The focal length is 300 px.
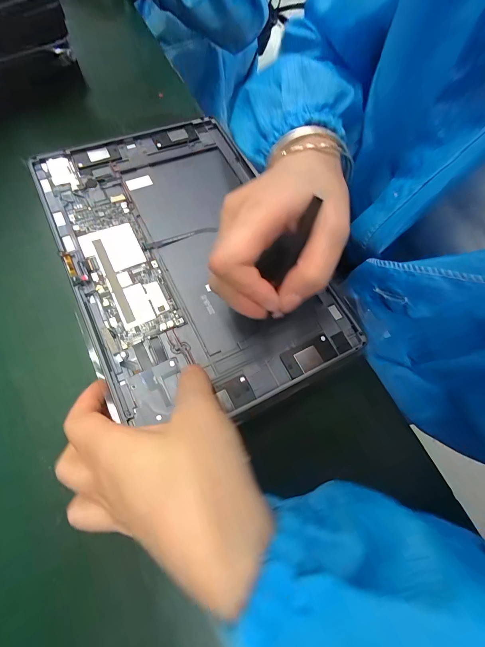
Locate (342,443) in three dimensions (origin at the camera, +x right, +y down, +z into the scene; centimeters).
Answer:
(7.3, 8.8, 22.4)

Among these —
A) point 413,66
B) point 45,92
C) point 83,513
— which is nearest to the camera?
point 83,513

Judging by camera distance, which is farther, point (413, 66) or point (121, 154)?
point (121, 154)

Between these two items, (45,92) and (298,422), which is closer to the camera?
(298,422)

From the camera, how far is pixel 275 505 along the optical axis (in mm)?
118

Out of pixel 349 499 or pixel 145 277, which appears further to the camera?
pixel 145 277

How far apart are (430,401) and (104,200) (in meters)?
0.334

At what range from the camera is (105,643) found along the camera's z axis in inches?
6.51

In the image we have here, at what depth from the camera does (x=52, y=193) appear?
0.790 feet

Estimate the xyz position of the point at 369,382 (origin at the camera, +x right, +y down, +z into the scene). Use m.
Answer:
(0.102, 0.047, 0.244)

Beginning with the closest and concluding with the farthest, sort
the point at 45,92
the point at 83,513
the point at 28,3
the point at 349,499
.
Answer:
the point at 349,499
the point at 83,513
the point at 28,3
the point at 45,92

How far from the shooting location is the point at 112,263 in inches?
8.61

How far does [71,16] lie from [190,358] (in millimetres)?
457

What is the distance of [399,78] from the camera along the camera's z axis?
0.671ft

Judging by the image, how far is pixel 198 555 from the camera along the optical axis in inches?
4.15

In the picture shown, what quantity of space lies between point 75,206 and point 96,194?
1.9 centimetres

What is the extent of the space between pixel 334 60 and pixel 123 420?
0.317m

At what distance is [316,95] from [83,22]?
371 millimetres

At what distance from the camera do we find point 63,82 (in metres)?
0.310

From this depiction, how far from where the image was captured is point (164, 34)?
572 mm

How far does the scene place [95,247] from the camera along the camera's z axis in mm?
222

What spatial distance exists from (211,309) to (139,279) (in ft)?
0.182

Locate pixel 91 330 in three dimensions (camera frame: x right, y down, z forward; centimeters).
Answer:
(-9.9, 0.5, 20.0)
